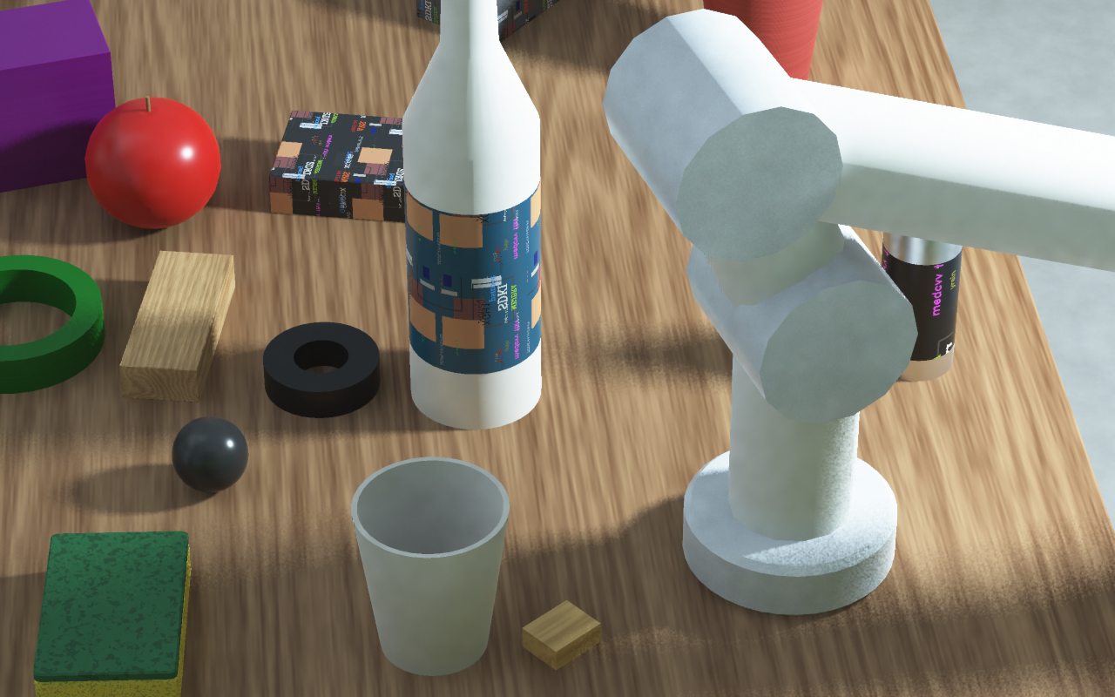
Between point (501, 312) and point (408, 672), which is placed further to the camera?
point (501, 312)

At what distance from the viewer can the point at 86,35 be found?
7.129 ft

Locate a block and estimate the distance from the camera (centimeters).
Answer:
(561, 634), 184.1 centimeters

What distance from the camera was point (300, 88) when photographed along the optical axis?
7.517 feet

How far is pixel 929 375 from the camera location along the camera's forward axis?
6.681ft

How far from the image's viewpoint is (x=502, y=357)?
6.479ft

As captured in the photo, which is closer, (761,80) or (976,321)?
(761,80)

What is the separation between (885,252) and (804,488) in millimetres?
210

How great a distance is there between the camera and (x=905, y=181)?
171.7cm

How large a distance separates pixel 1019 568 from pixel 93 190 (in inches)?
24.60

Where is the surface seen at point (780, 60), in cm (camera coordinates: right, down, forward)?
(14.5, -18.6, 225.6)

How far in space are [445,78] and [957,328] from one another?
38.2 cm

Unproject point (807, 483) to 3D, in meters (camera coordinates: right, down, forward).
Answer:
(0.133, 0.072, 1.844)

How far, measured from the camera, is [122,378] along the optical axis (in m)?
2.02

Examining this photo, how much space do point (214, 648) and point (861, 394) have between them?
1.212 ft

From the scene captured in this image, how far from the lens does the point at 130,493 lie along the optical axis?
1956 millimetres

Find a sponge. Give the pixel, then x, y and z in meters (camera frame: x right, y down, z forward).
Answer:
(113, 615), at (-0.233, 0.140, 1.833)

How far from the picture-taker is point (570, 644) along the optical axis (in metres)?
1.84

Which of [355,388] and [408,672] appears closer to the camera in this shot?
[408,672]
